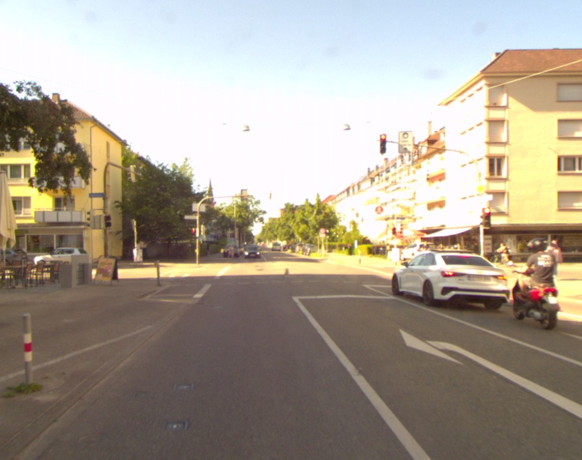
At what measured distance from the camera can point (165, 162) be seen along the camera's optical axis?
43203mm

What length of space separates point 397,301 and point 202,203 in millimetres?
26012

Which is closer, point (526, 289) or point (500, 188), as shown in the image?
point (526, 289)

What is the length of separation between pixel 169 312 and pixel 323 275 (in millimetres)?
12228

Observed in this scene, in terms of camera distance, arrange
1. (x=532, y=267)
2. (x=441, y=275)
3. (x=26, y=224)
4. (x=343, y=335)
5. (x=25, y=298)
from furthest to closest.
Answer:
(x=26, y=224) → (x=25, y=298) → (x=441, y=275) → (x=532, y=267) → (x=343, y=335)

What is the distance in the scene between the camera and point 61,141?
408 inches

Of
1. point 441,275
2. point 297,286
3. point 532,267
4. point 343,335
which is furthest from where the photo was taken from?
point 297,286

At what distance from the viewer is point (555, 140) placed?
125 ft

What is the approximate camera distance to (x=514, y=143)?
37.8 m

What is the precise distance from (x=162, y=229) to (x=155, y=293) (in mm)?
27228

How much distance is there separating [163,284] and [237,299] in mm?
7233

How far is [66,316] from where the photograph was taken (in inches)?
386

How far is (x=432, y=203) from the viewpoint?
52868 millimetres

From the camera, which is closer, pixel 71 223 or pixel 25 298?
pixel 25 298

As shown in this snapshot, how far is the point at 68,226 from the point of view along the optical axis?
118ft

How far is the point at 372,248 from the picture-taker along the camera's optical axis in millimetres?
50172

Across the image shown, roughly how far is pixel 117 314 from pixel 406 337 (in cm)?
663

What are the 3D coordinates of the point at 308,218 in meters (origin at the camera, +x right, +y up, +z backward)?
(1.63, 1.30, -56.76)

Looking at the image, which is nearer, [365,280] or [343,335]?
[343,335]

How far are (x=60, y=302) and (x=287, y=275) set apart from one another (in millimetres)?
11670

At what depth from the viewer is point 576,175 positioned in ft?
125

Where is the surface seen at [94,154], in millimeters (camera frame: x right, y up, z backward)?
(-16947, 6336, -38138)

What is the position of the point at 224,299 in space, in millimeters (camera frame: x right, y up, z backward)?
(-2157, -2175, -14083)
